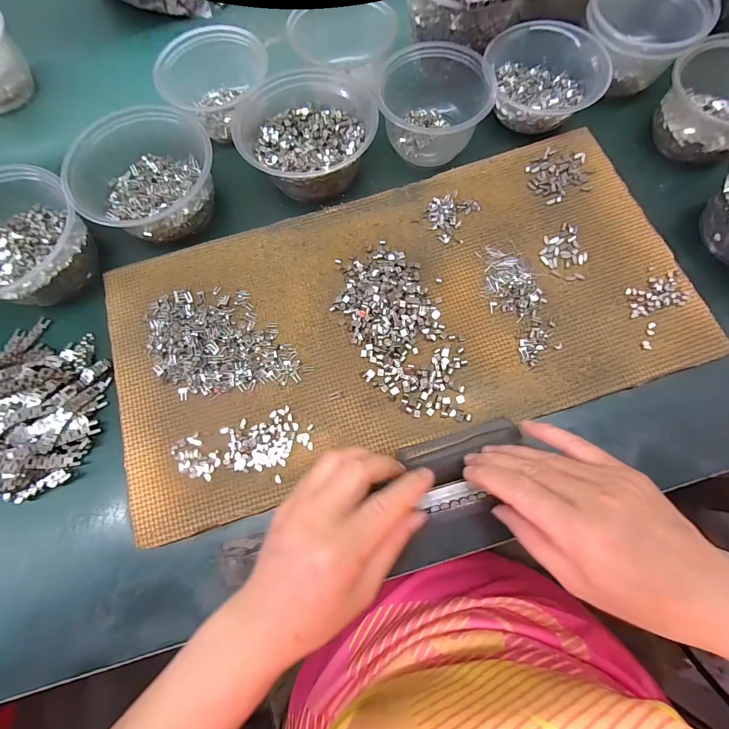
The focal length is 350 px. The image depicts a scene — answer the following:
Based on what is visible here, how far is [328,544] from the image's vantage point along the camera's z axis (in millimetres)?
197

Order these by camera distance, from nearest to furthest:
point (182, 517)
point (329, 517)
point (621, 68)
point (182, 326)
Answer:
point (329, 517)
point (182, 517)
point (182, 326)
point (621, 68)

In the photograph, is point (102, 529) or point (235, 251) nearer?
point (102, 529)

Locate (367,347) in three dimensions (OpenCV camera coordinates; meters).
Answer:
(0.003, -0.016, 0.315)

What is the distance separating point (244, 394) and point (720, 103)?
0.571m

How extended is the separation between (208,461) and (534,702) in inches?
10.46

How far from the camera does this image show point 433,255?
1.127 feet

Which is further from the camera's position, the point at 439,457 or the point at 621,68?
the point at 621,68

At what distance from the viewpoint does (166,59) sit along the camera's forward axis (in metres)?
0.347

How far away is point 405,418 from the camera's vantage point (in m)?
0.297

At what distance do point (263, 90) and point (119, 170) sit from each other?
0.553 feet

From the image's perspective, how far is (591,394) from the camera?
0.298 meters

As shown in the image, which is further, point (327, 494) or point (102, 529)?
point (102, 529)

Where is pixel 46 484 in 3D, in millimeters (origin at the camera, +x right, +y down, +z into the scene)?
(-266, 100, 292)

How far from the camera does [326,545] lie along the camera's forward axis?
19.6cm

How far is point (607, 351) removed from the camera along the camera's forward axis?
0.308 m

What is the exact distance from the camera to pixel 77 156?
0.317 m

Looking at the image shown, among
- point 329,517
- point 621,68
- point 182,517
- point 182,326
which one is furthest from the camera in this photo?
point 621,68

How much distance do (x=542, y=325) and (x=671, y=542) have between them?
7.23 inches

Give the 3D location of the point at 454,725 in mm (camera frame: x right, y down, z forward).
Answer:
(47, 190, 183)

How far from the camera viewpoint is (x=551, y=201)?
351 millimetres

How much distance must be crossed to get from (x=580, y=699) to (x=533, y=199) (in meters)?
0.390

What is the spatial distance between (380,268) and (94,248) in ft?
0.985
